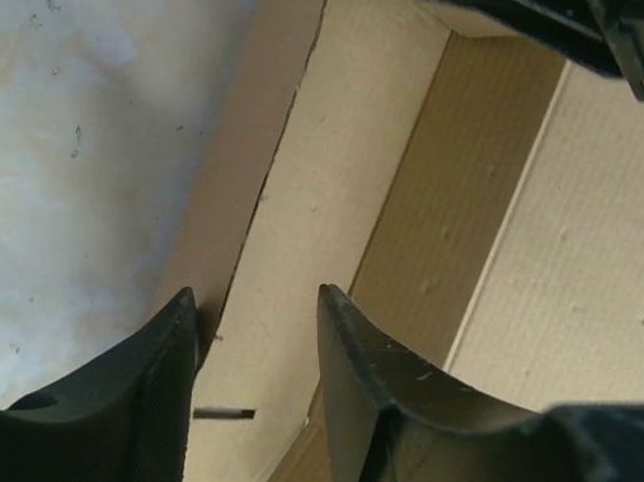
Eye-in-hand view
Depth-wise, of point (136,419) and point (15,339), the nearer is point (136,419).
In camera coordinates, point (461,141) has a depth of two hundred eleven millimetres.
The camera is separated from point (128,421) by sixty-four millimetres.
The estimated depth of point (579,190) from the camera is two hundred three millimetres.
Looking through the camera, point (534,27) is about one hundred sixty-one millimetres away.
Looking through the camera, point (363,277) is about two hundred twenty-seven millimetres away.
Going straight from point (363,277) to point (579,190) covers eighty-four millimetres.
